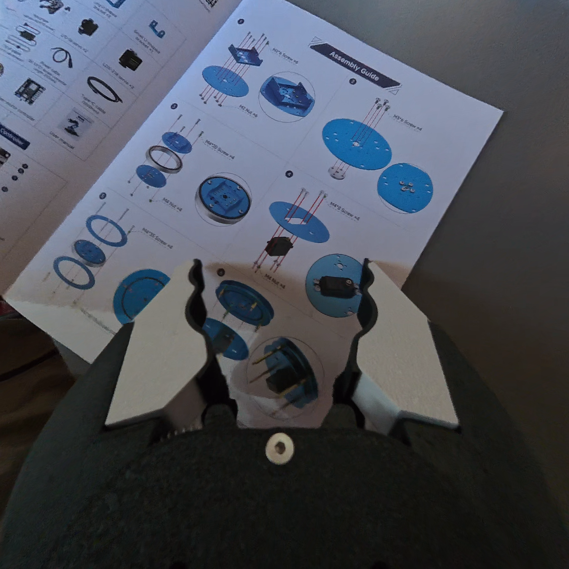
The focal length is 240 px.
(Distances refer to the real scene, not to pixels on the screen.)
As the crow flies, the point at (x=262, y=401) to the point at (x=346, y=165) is 160 millimeters.
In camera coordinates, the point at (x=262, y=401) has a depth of 140 millimeters.
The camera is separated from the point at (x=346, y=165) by 161 millimeters.
